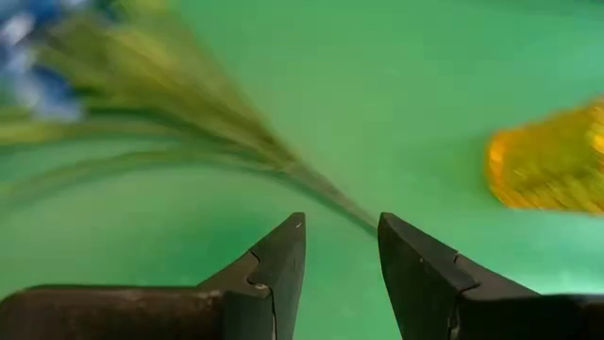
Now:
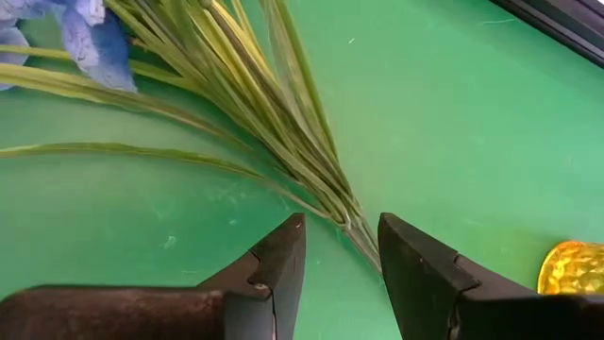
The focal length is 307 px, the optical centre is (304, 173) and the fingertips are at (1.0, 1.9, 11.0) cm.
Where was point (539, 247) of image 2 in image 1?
[473, 150]
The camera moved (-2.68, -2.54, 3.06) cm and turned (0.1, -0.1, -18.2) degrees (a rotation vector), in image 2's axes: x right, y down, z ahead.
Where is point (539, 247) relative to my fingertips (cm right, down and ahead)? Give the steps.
Same point in image 1: (473, 150)
Lens distortion: small
Corrected for the turn = (473, 150) rotated by (-0.1, 0.1, 18.2) degrees = (472, 205)
Shift in x = 472 - 539 = -67 px
Pixels from centre = 472 - 304 = 168 px
Depth = (focal length * move right - pixels from centre * move ahead) / shift = (307 * (-2.68) - 168 * 3.06) / (-67) = (-822.76 - 514.08) / (-67) = -1336.84 / (-67) = 20.0 cm
Right of the camera ≈ 15.5 cm
Down from the camera ≈ 4.9 cm
From the fingertips = (right, down, depth) - fingertips = (15.5, 4.9, 20.0) - (1.0, 1.9, 11.0) = (14.5, 3.0, 9.0) cm
Between the fingers? no
